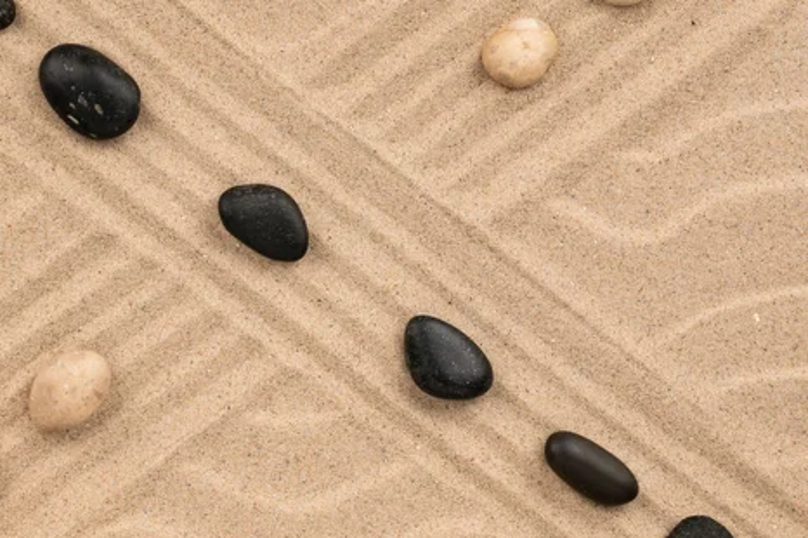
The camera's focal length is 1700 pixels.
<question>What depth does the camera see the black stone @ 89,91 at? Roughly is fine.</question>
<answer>58 centimeters</answer>
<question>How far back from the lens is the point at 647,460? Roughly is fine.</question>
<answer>59 centimeters</answer>
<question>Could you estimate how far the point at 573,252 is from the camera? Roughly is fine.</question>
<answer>60 centimeters</answer>
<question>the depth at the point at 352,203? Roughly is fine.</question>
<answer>60 centimeters</answer>
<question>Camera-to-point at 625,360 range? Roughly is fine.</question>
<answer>60 centimeters</answer>
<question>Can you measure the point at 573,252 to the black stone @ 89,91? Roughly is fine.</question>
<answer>18 centimeters</answer>
